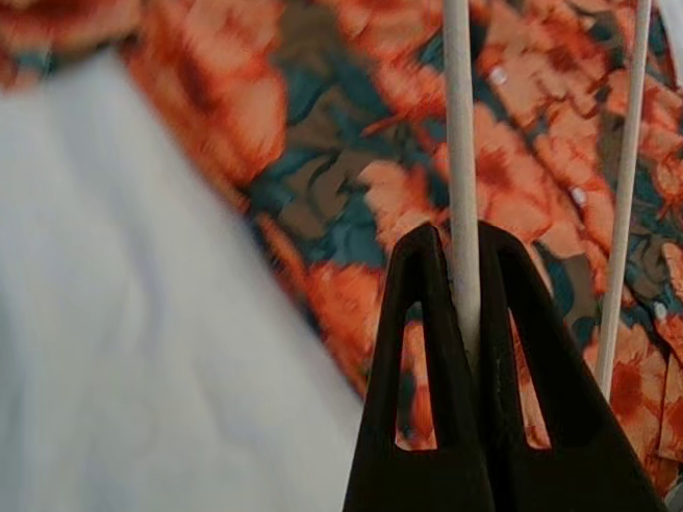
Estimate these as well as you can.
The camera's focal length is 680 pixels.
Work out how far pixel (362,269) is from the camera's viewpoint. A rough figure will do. 37 cm
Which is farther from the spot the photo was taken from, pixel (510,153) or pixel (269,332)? pixel (510,153)
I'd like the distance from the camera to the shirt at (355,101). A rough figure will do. 40 cm
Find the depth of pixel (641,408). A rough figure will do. 45 cm
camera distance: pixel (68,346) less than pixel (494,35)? yes
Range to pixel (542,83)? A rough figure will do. 50 cm
